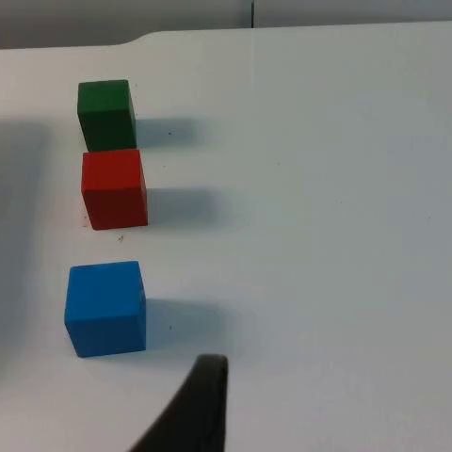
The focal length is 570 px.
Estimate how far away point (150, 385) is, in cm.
41.7
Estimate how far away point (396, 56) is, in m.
0.718
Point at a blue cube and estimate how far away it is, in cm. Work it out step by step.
Position in the image: (105, 309)
Opposite edges: (100, 263), (109, 354)
Size in pixels = sqrt((109 - 100)**2 + (354 - 263)**2) = 91 px
Real size ~ 6.8 cm
Depth = focal length * real size / size in pixels = 570 * 6.8 / 91 = 42.6 cm
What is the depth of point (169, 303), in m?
0.466
